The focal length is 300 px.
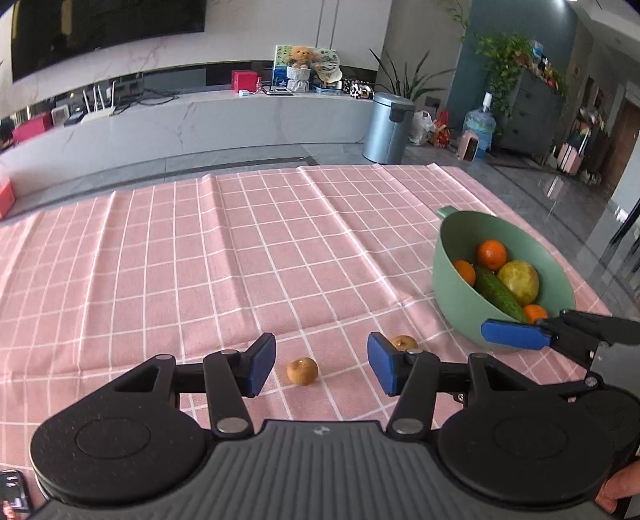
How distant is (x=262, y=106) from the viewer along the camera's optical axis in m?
1.436

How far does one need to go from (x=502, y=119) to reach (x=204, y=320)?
2.902m

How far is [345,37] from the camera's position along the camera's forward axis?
1.490 meters

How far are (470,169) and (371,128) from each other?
2.829ft

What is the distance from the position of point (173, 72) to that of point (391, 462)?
1.932 metres

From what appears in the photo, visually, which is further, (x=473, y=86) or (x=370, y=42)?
(x=473, y=86)

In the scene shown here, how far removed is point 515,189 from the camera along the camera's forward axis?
1.808 metres

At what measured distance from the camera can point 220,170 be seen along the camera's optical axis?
135.2 centimetres

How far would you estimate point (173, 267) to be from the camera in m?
0.319

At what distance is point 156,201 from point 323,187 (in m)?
0.277

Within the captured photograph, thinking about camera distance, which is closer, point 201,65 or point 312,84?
point 201,65

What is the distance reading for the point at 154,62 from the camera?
1180mm

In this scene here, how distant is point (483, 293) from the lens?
0.307 m

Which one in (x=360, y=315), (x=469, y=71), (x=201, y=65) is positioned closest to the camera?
(x=360, y=315)

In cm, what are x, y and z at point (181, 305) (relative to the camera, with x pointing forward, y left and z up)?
(28.3, 14.5, -3.9)

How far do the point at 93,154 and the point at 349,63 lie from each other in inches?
65.74

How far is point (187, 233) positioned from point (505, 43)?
9.395 ft

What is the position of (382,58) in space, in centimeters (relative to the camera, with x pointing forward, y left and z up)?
(167.6, -42.7, 146.5)

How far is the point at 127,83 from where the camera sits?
1165 mm

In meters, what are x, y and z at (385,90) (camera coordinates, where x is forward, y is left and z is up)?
(1.852, -0.464, 1.292)

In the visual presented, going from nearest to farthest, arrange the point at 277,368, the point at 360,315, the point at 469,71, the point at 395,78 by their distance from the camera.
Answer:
the point at 277,368
the point at 360,315
the point at 395,78
the point at 469,71

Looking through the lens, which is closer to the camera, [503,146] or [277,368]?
[277,368]

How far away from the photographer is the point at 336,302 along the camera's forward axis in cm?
31.7
